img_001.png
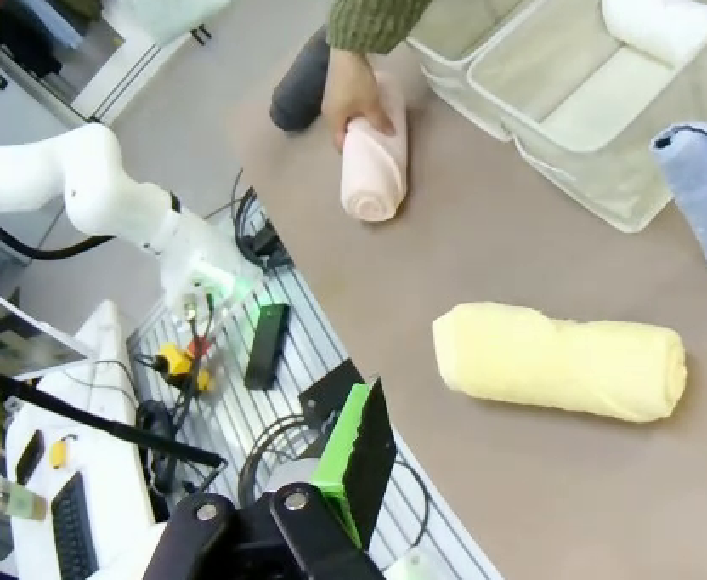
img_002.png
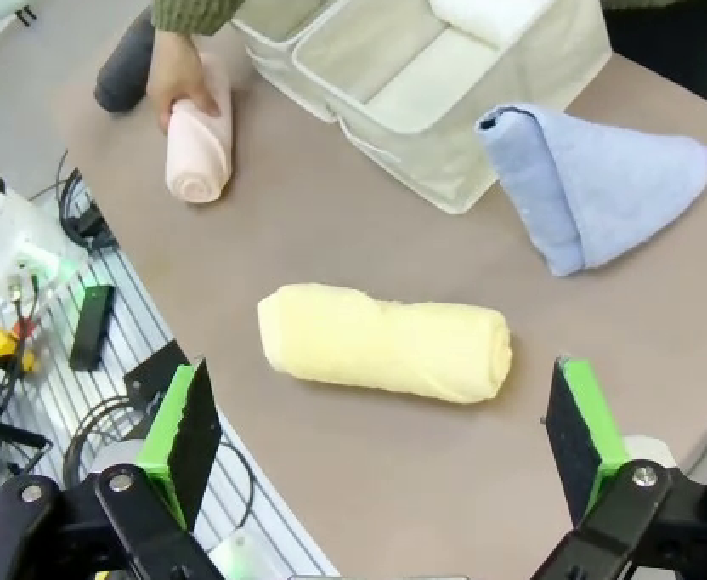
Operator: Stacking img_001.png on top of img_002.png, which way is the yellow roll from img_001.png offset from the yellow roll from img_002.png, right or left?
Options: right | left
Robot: right
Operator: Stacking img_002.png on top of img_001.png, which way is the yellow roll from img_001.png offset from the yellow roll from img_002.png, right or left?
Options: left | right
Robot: right
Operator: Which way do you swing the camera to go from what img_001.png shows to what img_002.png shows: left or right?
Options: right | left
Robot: right
